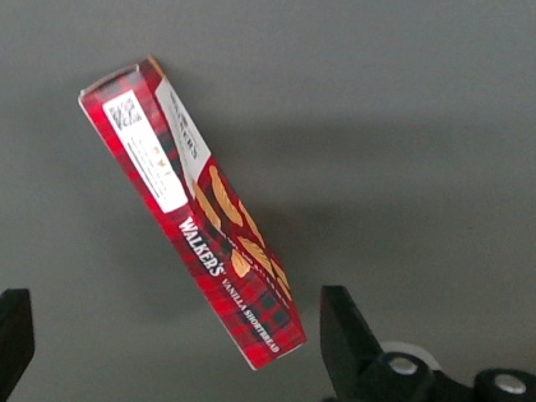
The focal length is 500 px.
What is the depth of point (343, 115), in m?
0.391
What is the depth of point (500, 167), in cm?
40.2
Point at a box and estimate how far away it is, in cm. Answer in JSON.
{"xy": [133, 106], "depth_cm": 28.3}
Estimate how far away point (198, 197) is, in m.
0.322
